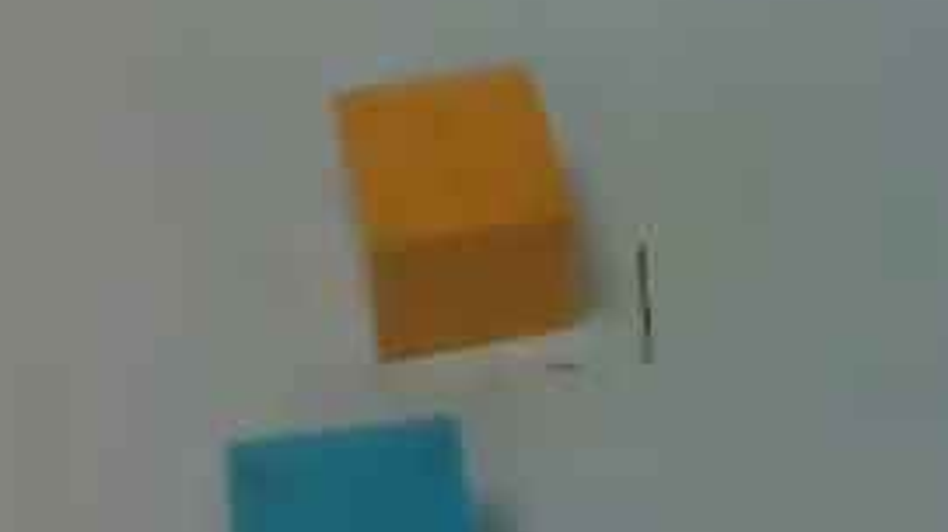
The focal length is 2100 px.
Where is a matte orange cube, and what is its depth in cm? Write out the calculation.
Pixel: (460, 204)
Edge pixels: (439, 79), (488, 344)
Size in pixels = √((488 - 439)² + (344 - 79)²) = 269 px
True size ≈ 5.4 cm
Distance = focal length · true size / size in pixels = 2100 · 5.4 / 269 = 42.2 cm
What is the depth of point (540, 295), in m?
0.42
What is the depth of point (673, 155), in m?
0.47
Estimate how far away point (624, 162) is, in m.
0.47
